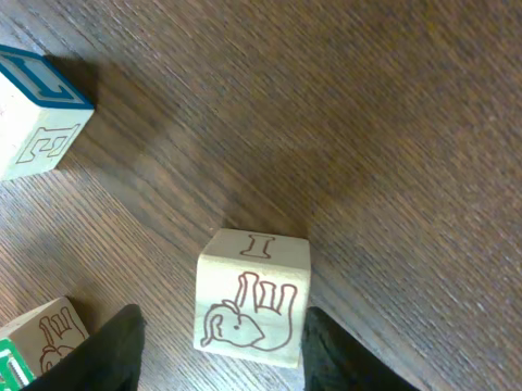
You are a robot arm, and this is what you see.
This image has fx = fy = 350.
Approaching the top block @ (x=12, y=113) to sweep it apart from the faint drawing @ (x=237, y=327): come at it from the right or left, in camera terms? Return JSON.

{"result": "right"}

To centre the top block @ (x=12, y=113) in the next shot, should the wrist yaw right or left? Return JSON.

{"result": "left"}

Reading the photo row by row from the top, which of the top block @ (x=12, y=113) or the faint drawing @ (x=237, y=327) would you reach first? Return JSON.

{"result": "the top block"}

